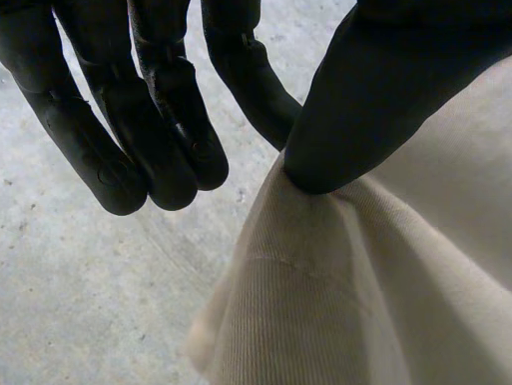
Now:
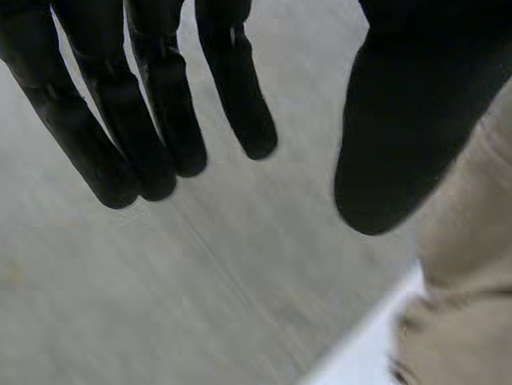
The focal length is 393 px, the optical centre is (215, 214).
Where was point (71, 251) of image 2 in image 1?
out of view
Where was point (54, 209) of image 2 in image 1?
[148, 363]
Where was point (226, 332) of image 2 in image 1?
out of view
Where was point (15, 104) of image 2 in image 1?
[111, 275]
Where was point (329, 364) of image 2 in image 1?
out of view
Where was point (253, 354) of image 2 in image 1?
out of view
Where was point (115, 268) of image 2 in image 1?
out of view
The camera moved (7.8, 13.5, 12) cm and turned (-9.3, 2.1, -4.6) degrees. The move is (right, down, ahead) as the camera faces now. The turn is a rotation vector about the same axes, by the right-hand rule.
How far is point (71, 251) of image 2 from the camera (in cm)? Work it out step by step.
Same point in image 1: out of view, so can't triangulate
Depth by eye ≈ 54.9 cm
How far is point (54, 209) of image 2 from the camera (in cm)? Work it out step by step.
Same point in image 1: (148, 363)
Lens distortion: small
Corrected for the turn = (148, 363) rotated by (9.3, -2.1, 4.6) degrees = (128, 288)
Parallax in y = 288 − 209 = 79 px
Pixels from centre = 288 − 214 = 74 px
Depth = (focal length × move down − pixels from centre × move ahead) / parallax = (393 × 13.5 − 74 × 12) / 79 = (5305.5 − 888) / 79 = 4417.5 / 79 = 55.9 cm
